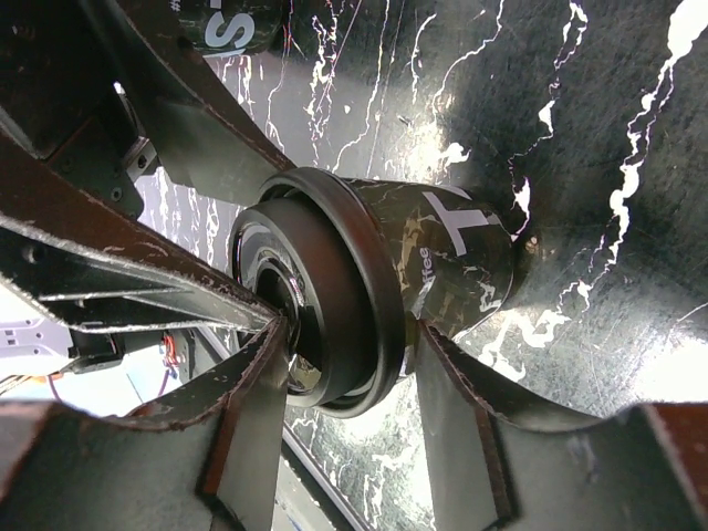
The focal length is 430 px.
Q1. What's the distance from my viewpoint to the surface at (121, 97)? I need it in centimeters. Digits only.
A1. 16.9

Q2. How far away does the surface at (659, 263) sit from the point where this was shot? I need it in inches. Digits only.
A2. 6.0

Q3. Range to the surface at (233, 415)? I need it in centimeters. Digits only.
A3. 7.6

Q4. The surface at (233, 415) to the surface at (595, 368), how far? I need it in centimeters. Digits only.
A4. 15.8

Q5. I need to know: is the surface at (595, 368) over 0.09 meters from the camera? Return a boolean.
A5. true

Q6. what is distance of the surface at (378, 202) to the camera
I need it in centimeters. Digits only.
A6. 14.6

